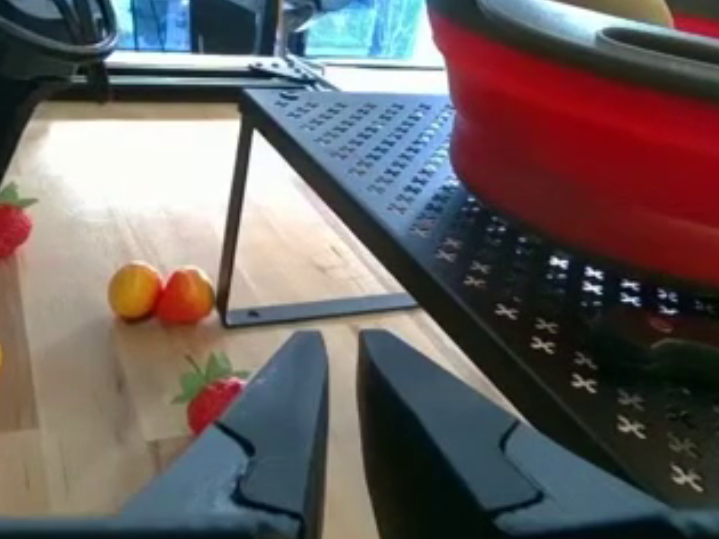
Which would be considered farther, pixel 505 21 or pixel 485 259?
pixel 485 259

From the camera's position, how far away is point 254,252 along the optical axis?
49.9cm

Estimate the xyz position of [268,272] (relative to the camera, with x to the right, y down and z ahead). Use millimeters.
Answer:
(-60, 2, 477)

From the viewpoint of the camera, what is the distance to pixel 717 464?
170mm

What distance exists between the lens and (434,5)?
0.229m

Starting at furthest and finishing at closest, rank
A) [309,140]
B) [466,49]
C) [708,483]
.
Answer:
1. [309,140]
2. [466,49]
3. [708,483]

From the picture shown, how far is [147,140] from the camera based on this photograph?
2.101 ft

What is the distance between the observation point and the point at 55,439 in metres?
0.316

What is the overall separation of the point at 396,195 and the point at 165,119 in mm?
486

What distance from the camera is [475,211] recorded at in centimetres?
26.8

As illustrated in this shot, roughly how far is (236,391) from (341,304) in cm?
14.1

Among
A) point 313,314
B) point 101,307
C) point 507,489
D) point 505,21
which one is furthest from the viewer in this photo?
point 313,314

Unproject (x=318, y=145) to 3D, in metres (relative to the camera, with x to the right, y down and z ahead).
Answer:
(-0.018, -0.051, 0.303)

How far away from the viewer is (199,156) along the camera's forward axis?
2.065ft

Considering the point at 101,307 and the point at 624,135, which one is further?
the point at 101,307

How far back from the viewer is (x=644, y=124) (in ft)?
0.616

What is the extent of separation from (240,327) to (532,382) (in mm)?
256

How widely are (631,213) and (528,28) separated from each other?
0.067 meters

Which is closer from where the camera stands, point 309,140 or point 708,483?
point 708,483

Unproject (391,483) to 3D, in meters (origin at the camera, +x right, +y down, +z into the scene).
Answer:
(0.003, 0.025, 0.088)

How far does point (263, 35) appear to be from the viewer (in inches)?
114.73

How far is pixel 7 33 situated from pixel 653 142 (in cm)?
26.5

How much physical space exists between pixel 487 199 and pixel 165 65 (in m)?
0.633
